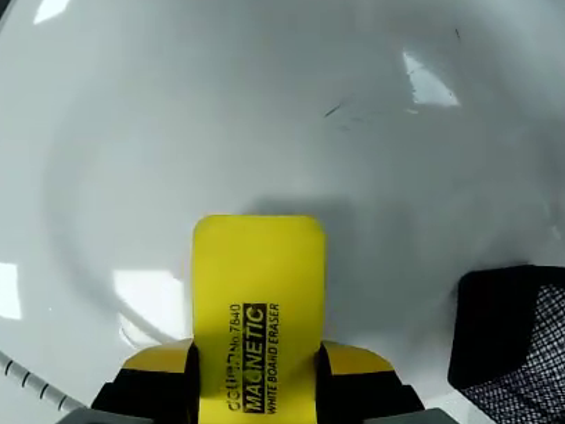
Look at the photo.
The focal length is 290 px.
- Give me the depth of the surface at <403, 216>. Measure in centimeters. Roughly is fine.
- The surface at <403, 216> sits about 15 cm away.
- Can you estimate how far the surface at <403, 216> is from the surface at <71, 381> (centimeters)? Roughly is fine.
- Roughly 23 cm in a straight line.
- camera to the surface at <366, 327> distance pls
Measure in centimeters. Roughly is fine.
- Estimated at 14 cm.
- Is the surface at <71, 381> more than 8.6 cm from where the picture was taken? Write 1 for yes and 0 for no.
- 1
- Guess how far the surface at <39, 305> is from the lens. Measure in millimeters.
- Estimated at 133 mm.
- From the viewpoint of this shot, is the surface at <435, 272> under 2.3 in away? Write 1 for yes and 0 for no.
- 0
